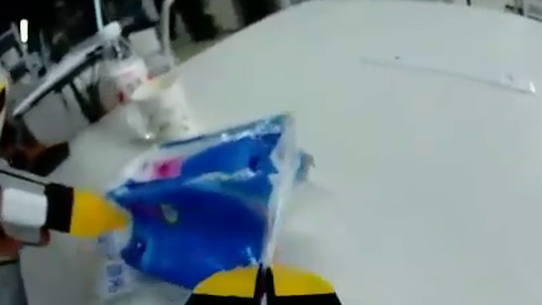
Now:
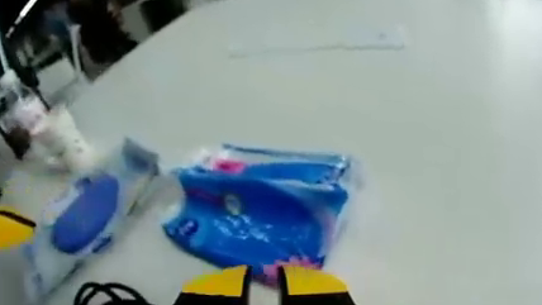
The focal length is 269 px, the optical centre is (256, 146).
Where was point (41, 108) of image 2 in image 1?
[143, 72]
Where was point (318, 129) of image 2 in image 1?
[470, 165]
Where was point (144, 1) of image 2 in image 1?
out of view
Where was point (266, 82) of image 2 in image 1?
[408, 100]
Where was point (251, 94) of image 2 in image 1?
[394, 109]
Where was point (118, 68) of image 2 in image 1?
[220, 49]
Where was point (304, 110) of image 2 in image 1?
[454, 141]
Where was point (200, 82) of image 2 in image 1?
[331, 83]
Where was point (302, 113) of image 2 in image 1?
[451, 143]
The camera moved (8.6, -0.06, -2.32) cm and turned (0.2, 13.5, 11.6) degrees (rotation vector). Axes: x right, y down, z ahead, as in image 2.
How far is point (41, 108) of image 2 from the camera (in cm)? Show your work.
In image 1: (143, 72)
Lens distortion: too large to triangulate
Depth ≈ 31.9 cm
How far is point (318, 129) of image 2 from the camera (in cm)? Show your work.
In image 1: (470, 165)
Lens distortion: too large to triangulate
Depth ≈ 25.0 cm
